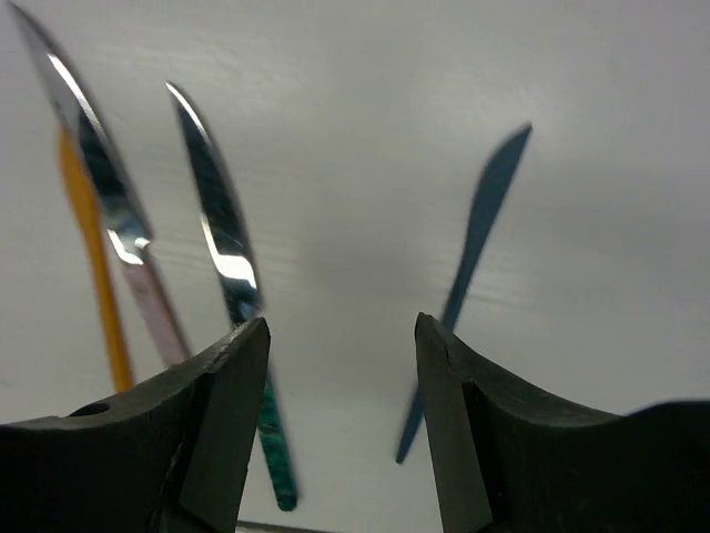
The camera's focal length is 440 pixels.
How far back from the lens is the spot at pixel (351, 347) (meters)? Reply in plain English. About 0.233 meters from the camera.
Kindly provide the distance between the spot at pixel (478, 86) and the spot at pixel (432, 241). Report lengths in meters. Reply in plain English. approx 0.073 meters
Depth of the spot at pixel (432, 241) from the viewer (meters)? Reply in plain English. It's roughly 0.215 meters from the lens.
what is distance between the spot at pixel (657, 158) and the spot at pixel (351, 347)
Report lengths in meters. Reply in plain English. Best guess: 0.174 meters.
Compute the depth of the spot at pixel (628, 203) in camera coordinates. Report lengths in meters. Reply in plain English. Somewhere near 0.210 meters.
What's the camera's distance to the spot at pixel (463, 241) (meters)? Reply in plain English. Estimated at 0.215 meters.
